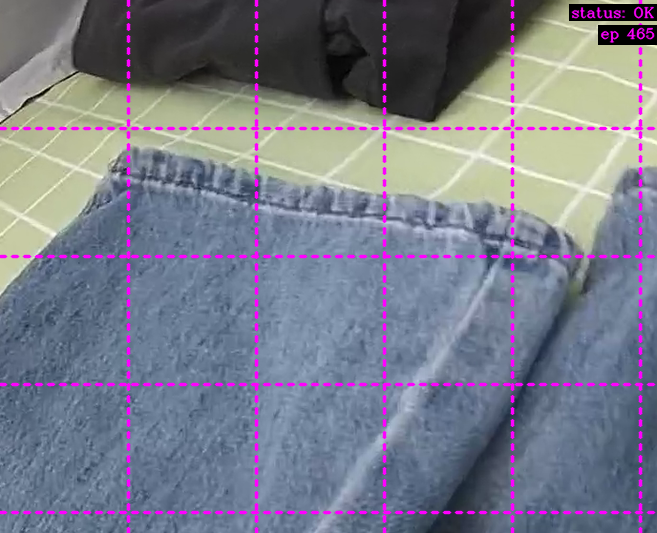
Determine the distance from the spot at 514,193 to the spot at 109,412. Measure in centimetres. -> About 15.1 cm.
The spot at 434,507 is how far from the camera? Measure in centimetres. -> About 13.4 cm.
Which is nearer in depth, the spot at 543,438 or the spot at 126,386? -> The spot at 543,438.
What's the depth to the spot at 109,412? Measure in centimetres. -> About 18.4 cm.
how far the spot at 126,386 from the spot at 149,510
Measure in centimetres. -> About 4.1 cm.
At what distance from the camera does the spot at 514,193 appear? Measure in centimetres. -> About 24.2 cm.
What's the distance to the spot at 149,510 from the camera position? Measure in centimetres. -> About 16.0 cm.
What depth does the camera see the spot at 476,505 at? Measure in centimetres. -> About 14.4 cm.
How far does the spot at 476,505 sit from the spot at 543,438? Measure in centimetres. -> About 2.3 cm.
